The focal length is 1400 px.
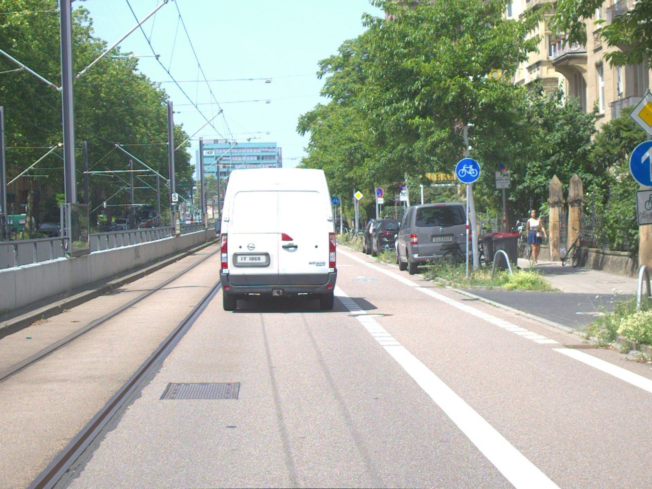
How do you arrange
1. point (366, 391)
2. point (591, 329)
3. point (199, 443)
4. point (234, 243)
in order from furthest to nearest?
point (234, 243)
point (591, 329)
point (366, 391)
point (199, 443)

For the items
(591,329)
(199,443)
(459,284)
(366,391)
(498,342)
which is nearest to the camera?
(199,443)

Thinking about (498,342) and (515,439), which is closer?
(515,439)

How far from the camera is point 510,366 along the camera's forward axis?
15060 millimetres

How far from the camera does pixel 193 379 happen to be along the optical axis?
13661 millimetres

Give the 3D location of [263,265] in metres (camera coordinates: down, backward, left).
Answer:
(0.35, -23.59, 1.07)

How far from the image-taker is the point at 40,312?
74.2 ft

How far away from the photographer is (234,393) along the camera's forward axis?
12.7 m

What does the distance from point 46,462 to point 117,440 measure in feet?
3.66

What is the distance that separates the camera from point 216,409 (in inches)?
454

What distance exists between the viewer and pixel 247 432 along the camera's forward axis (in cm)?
1023

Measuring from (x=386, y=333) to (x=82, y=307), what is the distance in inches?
330

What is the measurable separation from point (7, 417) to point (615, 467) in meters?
4.81

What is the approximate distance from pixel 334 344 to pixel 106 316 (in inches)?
269

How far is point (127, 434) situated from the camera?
33.2ft

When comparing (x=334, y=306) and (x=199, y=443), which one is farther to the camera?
(x=334, y=306)

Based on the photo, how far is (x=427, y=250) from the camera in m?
39.3

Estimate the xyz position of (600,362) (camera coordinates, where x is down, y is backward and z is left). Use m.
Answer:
(1.29, -15.39, -3.02)

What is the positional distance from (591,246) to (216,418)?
28.1 meters

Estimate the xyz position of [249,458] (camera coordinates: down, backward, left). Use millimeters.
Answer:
(1401, -9204, 503)

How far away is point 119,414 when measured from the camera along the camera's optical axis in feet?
37.8

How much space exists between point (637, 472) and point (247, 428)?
120 inches

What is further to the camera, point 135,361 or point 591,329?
point 591,329
